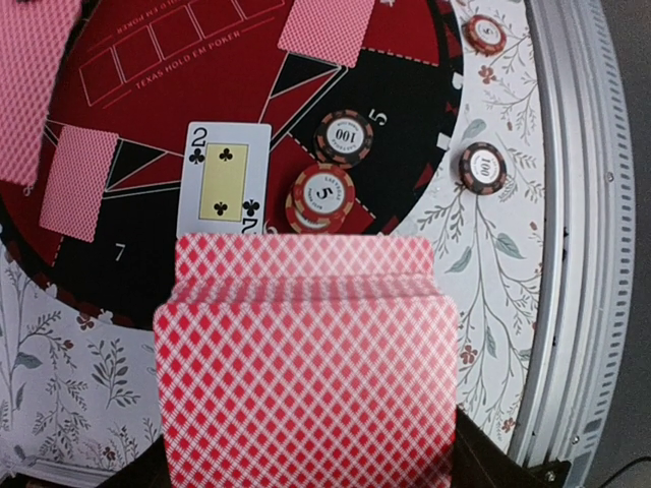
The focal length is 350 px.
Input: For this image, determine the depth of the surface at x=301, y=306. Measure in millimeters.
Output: 64
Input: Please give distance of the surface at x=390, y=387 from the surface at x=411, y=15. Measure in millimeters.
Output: 294
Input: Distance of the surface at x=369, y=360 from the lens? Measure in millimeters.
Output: 66
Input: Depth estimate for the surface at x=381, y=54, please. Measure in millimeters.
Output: 246
